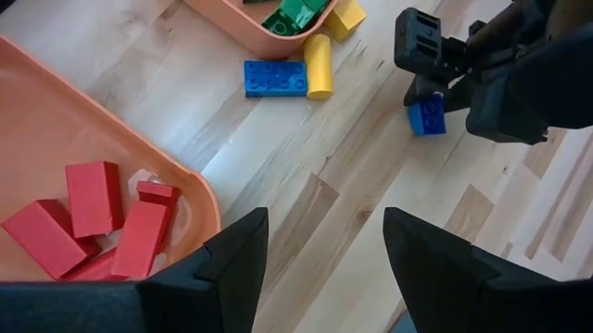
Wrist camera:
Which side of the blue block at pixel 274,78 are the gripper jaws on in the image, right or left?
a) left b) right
b) right
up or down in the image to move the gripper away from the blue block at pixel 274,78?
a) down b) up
a) down
